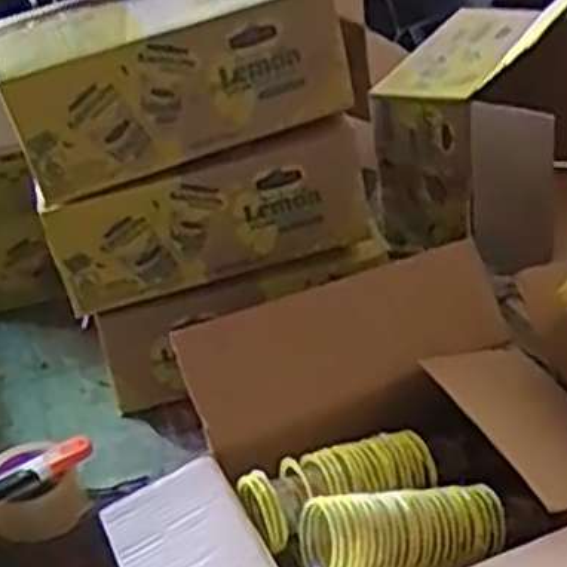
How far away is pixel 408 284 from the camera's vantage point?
40.52 inches

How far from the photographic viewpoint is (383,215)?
4.395 feet

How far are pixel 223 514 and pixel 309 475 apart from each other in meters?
0.085

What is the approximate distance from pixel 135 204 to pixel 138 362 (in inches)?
7.57

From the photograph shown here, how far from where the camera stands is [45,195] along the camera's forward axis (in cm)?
101.0

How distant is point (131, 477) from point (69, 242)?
0.254m

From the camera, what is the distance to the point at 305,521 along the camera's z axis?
85.0 cm

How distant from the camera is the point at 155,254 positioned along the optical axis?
1.064 m

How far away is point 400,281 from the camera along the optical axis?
102.3 centimetres

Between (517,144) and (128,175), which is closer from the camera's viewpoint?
(128,175)

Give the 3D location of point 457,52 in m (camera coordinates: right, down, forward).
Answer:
(0.234, -0.308, 1.353)

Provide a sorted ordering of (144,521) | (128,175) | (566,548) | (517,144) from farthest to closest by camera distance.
(517,144) > (128,175) > (144,521) > (566,548)

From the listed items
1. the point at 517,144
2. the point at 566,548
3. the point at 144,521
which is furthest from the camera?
the point at 517,144

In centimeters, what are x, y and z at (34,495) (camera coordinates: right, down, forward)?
(-25.3, 21.5, 100.3)

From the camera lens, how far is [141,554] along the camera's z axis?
0.858 m

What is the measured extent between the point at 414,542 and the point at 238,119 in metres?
0.460

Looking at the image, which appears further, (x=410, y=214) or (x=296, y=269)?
(x=410, y=214)

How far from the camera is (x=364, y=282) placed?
1018 millimetres

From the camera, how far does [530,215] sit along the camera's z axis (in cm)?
124.9

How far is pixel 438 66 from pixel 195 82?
446mm

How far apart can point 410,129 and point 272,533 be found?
600 mm

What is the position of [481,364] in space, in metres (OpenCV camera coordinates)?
(0.194, 0.079, 0.965)

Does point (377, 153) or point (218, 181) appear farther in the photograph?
point (377, 153)
